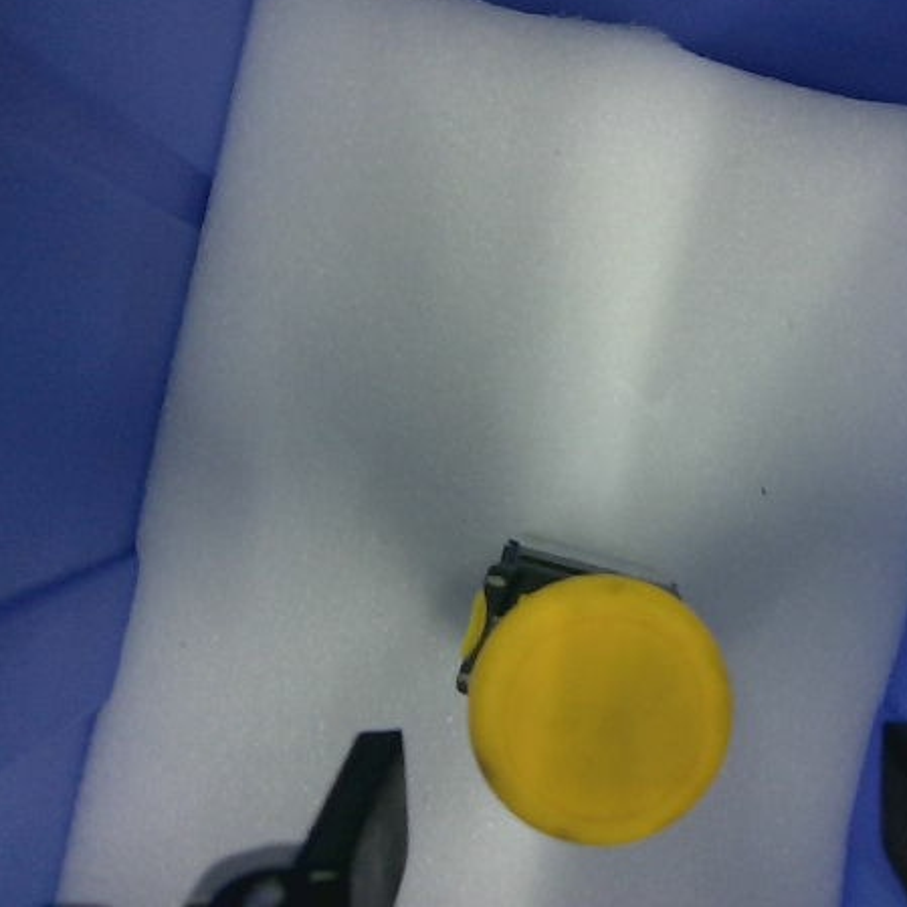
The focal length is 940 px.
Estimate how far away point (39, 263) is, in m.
0.145
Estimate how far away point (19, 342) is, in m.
0.144
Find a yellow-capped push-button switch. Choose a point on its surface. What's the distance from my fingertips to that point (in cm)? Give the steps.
Where the fingertips would meet: at (638, 760), depth ≈ 16.0 cm
Yellow-capped push-button switch: at (598, 701), depth ≈ 13.5 cm
Forward = object depth − fingertip depth = 13.5 − 16.0 = -2.5 cm
Right of the fingertips ≈ -0.8 cm
Down from the fingertips ≈ -1.7 cm
Total distance = √(forward² + right² + down²) = √((-2.5)² + (-0.8)² + (-1.7)²) = 3.1 cm
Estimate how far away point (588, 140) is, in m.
0.208
